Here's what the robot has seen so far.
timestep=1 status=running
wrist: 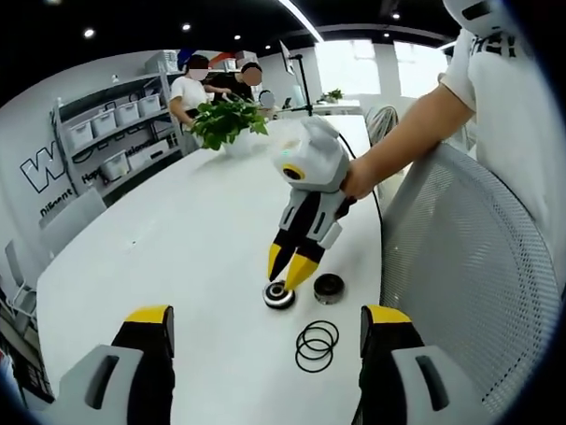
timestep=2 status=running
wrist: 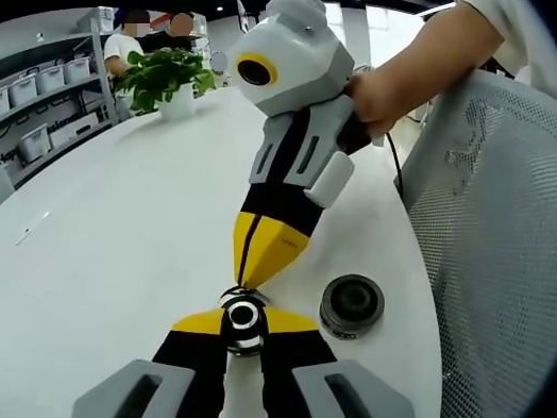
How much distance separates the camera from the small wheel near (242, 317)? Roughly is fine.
approx. 121 millimeters
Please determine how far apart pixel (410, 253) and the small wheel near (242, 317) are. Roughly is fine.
approx. 152 millimeters
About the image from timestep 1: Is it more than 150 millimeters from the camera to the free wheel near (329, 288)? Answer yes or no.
yes
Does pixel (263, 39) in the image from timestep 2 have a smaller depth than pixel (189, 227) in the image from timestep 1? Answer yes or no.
yes
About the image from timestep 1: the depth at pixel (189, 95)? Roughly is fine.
approx. 1393 millimeters
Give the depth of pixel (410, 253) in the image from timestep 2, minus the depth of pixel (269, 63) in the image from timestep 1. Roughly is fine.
-4101 millimeters
